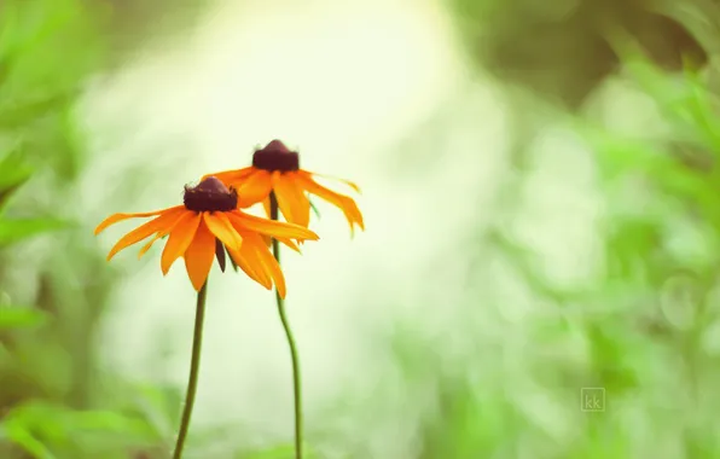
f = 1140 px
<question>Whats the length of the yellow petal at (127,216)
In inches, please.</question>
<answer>1.1 inches</answer>
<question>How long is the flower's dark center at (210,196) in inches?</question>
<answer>0.7 inches</answer>
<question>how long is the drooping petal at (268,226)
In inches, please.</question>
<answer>1.2 inches</answer>
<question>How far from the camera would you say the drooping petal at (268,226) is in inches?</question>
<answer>14.2 inches</answer>
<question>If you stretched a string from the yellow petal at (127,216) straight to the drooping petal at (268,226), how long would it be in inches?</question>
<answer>1.8 inches</answer>
